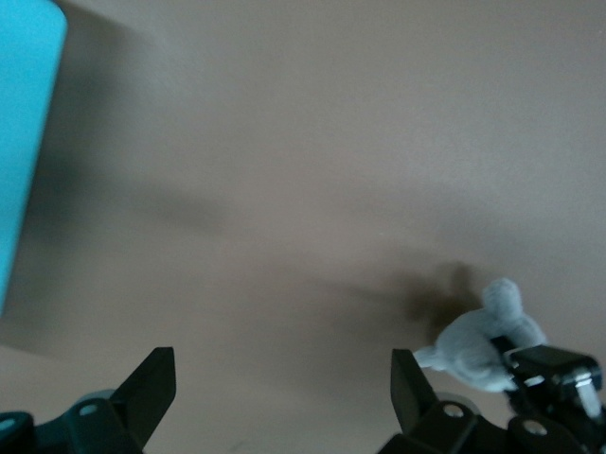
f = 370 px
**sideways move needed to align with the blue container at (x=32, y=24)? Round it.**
Left: 0.21 metres.

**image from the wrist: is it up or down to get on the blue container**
Up.

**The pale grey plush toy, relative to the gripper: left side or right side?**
Right.

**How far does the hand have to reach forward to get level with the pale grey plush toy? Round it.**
0.16 metres.

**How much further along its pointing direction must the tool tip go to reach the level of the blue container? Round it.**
0.15 metres.

